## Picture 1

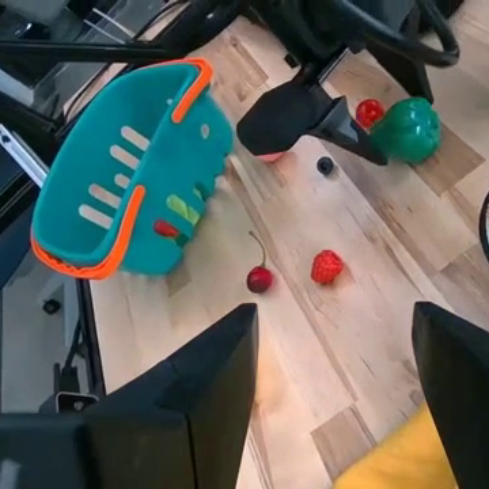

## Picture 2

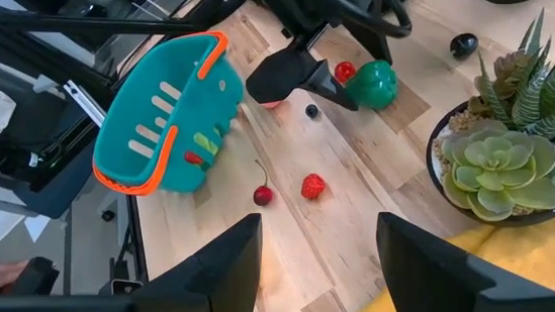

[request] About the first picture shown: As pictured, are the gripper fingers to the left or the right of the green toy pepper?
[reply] left
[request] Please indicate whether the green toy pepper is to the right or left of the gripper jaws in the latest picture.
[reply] right
